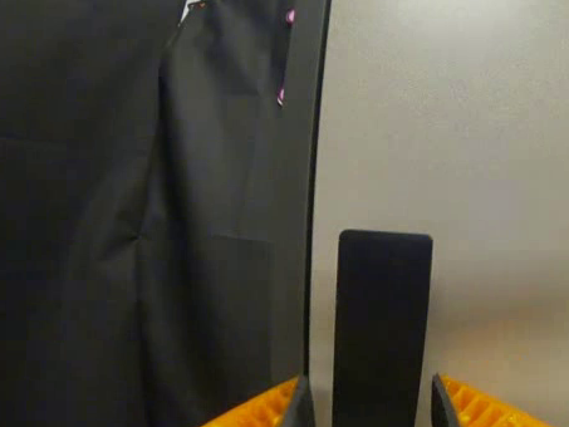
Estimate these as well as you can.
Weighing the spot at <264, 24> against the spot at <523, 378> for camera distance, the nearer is the spot at <523, 378>.
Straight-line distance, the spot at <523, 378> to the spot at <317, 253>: 0.098 metres.
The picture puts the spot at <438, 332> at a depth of 0.132 metres.
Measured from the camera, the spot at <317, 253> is 0.148 metres away.
